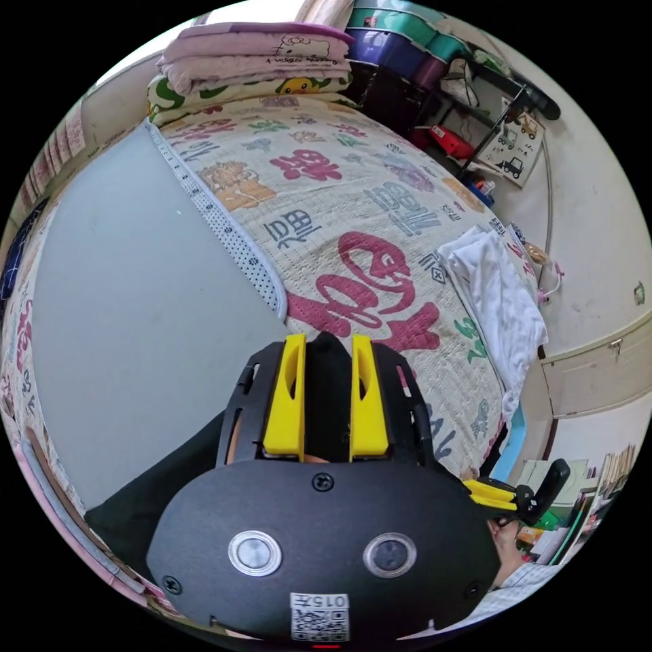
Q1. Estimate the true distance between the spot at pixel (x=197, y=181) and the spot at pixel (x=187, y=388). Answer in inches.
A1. 15.1 inches

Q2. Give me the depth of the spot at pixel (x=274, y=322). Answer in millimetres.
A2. 220 millimetres

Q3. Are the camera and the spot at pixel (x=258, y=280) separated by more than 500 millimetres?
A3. no

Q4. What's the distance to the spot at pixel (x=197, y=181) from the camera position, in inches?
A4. 10.0 inches

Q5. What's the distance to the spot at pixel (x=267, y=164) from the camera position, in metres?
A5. 0.314 metres

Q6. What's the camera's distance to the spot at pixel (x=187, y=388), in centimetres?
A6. 17.5 centimetres

